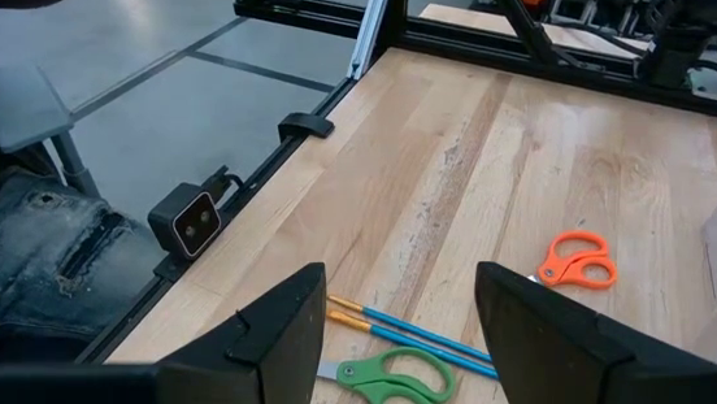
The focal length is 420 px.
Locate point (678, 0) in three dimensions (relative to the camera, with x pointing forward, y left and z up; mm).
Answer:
(447, -343, 215)

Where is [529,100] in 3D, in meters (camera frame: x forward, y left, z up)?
(0.529, -0.215, 0.127)

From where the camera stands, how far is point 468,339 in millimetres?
305

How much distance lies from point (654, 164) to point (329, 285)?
1.210 feet

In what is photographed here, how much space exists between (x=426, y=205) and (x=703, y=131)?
35.6 cm

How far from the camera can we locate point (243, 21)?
2.686 metres

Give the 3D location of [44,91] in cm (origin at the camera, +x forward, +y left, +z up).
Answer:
(70.7, 53.0, 18.7)

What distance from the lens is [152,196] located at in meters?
1.581

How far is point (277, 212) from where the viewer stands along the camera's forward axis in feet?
1.289

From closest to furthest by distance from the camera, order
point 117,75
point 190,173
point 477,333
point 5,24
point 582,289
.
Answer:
point 477,333, point 582,289, point 190,173, point 117,75, point 5,24

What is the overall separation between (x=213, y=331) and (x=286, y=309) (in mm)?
13

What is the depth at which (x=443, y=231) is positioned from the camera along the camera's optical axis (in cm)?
37.7

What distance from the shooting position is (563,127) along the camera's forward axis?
1.604ft

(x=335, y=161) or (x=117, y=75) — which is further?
(x=117, y=75)

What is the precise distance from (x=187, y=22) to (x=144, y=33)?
0.266 metres

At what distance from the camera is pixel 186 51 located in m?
2.405

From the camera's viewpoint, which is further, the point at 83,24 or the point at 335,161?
the point at 83,24

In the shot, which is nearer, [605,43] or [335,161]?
[335,161]

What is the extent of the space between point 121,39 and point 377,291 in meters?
2.814

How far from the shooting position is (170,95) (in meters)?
2.079

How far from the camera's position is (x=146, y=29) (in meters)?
2.615

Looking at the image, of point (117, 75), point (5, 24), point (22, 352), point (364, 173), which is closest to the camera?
point (364, 173)

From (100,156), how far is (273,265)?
174.7cm
